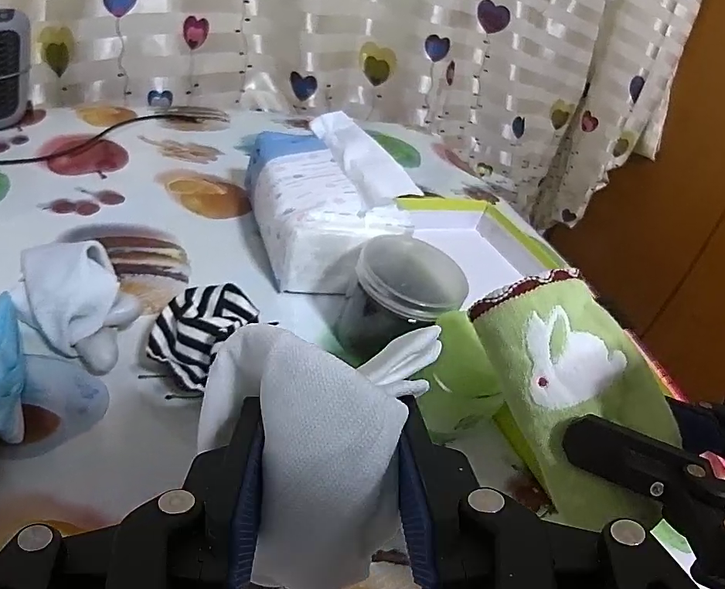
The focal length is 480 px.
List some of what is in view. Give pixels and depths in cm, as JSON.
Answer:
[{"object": "white sock", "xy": [73, 292], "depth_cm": 20.9}, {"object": "pale grey-white sock", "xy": [320, 435], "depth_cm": 9.7}, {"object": "lidded jar", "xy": [401, 288], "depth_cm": 27.0}, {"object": "tissue pack", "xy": [328, 207], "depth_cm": 29.9}]

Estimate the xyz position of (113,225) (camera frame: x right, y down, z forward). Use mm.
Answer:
(-189, -53, 325)

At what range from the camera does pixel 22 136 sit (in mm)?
387

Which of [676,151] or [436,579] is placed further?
[676,151]

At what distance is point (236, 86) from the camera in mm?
674

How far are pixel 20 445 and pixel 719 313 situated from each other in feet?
3.797

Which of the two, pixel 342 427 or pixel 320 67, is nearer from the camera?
pixel 342 427

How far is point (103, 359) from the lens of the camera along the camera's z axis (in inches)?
8.48

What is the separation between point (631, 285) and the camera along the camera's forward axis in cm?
104.4

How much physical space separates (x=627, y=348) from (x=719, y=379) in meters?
0.979

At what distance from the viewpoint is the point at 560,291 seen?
0.167m

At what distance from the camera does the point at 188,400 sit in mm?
237

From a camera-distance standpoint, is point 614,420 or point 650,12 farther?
point 650,12

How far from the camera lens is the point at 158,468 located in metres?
0.201

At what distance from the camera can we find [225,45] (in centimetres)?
61.6

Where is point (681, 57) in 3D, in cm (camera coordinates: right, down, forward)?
(75.8, -54.1, 82.7)

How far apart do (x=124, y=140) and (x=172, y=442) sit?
35.5cm

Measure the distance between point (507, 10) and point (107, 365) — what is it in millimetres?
877
